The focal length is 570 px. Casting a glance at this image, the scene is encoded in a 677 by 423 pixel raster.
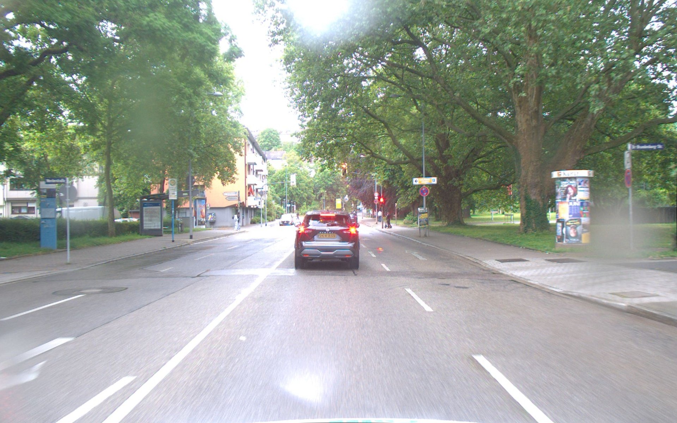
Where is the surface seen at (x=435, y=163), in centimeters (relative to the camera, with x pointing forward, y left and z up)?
(4758, -766, 358)

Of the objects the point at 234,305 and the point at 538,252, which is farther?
the point at 538,252

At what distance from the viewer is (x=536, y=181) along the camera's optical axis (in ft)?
92.1

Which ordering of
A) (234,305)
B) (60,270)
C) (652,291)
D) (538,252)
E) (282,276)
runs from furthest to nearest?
(538,252) > (60,270) > (282,276) > (652,291) > (234,305)

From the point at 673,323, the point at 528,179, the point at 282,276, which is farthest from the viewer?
the point at 528,179

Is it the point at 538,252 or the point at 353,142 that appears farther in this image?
the point at 353,142

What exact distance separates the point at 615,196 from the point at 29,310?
42.2 m

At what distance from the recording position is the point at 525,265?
17.2 meters

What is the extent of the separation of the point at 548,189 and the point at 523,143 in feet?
8.30

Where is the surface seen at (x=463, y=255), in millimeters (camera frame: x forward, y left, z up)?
(21389, -4486, -1681)

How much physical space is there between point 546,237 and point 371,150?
2528 centimetres

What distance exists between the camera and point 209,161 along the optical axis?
4496 cm

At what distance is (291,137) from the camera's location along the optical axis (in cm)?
4699

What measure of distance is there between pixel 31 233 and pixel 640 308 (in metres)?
26.5

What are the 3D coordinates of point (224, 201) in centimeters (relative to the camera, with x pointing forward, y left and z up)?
(7078, 1489, 76)

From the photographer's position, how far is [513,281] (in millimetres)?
14000

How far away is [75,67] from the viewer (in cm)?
1710

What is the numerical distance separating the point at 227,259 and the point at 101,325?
11749mm

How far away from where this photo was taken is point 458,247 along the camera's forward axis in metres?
25.1

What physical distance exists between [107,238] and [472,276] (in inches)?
939

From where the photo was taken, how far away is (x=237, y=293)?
36.3 feet

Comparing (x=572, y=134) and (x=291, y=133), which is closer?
(x=572, y=134)

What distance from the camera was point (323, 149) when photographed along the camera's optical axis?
1909 inches
